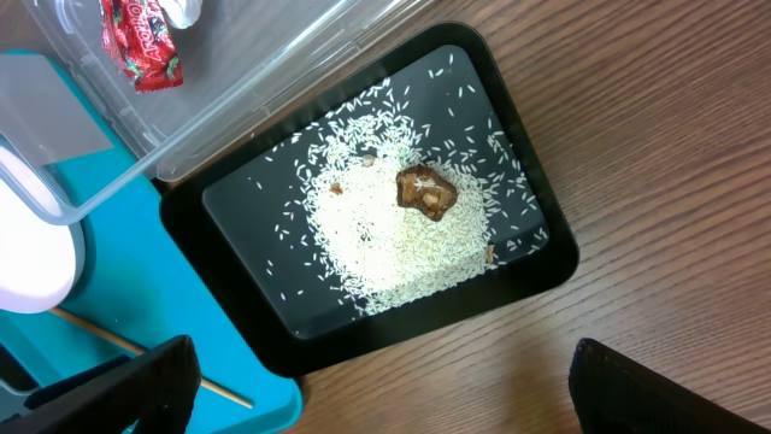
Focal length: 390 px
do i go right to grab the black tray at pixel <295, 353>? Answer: nope
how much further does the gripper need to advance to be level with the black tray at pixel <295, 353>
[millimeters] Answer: ~201 mm
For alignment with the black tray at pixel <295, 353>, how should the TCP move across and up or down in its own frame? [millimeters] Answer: 80 mm left; 193 mm down
